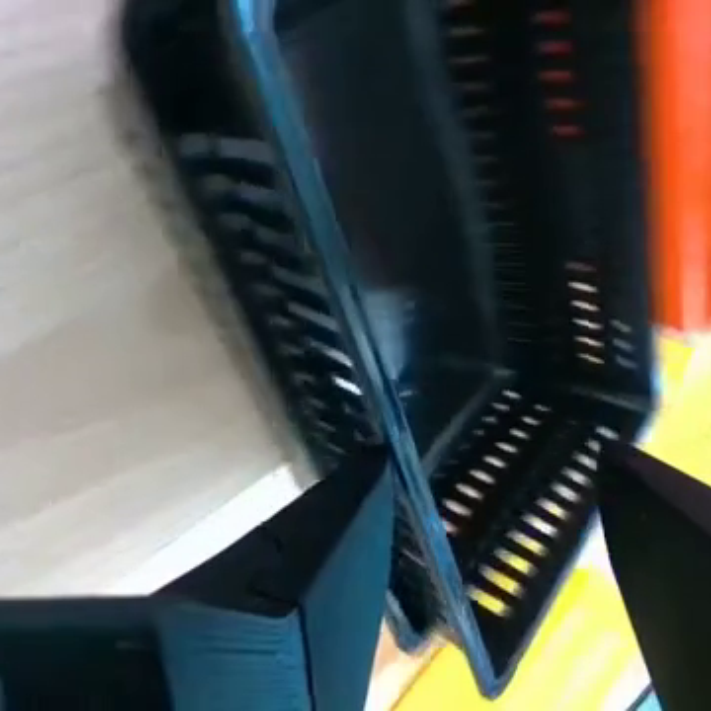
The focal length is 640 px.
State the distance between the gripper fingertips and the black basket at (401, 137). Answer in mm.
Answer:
116 mm
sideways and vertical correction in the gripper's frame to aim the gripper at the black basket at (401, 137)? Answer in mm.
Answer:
21 mm left, 53 mm up
